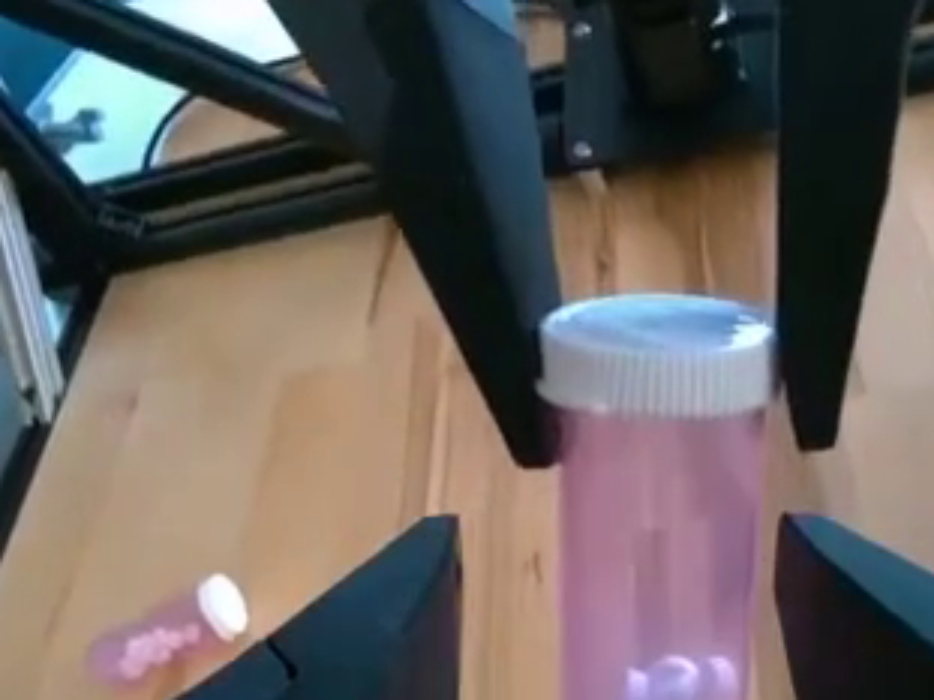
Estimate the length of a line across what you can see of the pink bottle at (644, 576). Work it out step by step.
Actual size ≈ 2.2 cm
Opposite edges: (560, 576), (752, 576)
Size in pixels = 752 − 560 = 192 px
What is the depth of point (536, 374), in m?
0.106
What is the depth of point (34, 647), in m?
0.432
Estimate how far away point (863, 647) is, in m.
0.084
